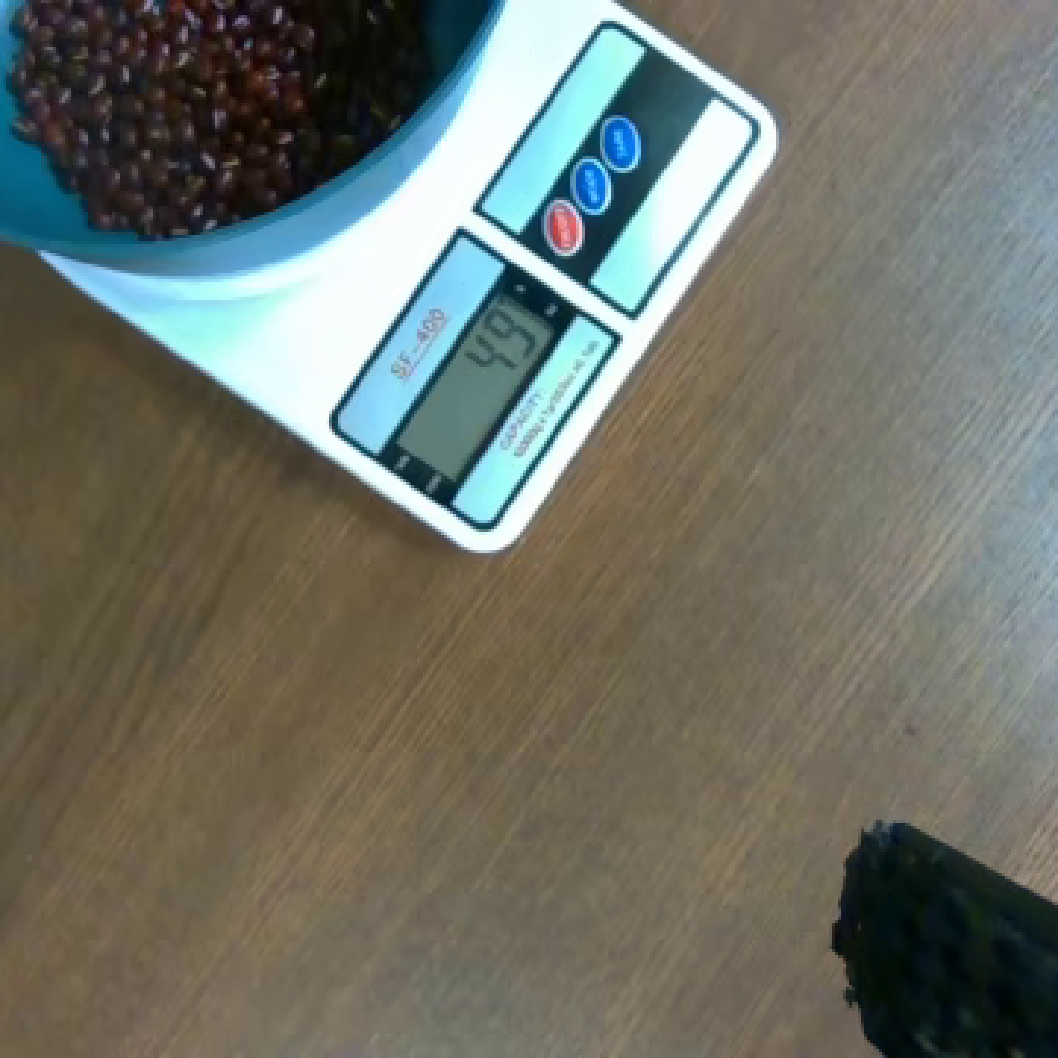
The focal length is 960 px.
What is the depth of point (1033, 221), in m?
0.278
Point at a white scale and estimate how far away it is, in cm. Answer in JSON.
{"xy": [439, 339], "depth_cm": 27.0}
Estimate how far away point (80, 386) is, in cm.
29.9
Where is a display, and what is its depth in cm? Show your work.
Location: (506, 342)
Opposite edges: (425, 464), (527, 310)
Span in the image = √((527 - 425)² + (464 - 310)²) = 185 px
Physical span ≈ 5.2 cm
Distance from the camera = focal length · physical span / span in the image = 960 · 5.2 / 185 = 27.0 cm
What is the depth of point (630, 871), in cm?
27.4
